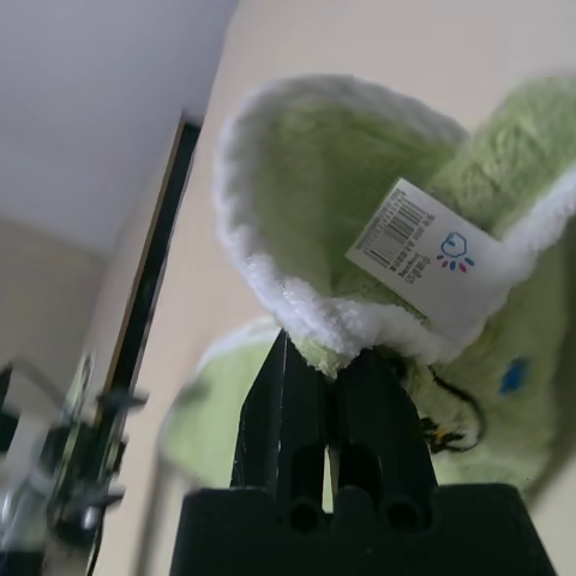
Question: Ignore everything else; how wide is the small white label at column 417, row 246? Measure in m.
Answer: 0.024 meters

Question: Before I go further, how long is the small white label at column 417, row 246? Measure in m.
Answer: 0.037 meters

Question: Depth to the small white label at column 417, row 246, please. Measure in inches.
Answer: 4.7 inches

